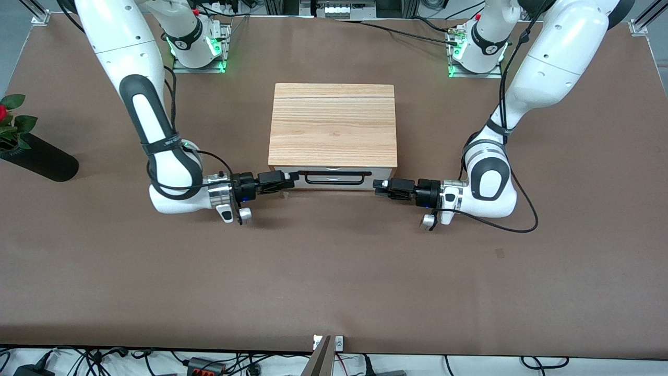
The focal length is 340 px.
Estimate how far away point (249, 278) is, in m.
1.028
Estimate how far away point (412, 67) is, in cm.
127.4
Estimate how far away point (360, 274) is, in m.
1.030
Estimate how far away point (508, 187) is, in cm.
80.5
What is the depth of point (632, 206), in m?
1.095
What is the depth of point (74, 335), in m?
0.972
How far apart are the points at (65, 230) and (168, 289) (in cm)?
39.8
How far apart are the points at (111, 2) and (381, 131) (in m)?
0.648
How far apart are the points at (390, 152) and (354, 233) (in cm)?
29.4
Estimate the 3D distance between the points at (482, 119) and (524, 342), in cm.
71.8
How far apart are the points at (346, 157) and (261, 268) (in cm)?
42.8
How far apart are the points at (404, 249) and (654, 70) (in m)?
1.170
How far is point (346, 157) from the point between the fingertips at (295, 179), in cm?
15.2
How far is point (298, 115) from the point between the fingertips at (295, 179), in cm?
18.4
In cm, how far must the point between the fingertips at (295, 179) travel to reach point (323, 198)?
20.1
